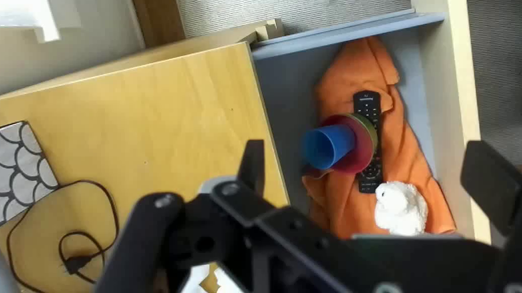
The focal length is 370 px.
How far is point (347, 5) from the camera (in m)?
1.213
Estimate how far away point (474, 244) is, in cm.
9.4
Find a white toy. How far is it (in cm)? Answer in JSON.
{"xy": [402, 207], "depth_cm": 70.1}
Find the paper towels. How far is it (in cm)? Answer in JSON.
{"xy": [199, 277], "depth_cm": 59.7}
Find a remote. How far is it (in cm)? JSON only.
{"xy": [368, 105], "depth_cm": 70.8}
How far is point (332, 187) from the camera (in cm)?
76.4
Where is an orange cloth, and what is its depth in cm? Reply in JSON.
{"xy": [347, 83], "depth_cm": 70.8}
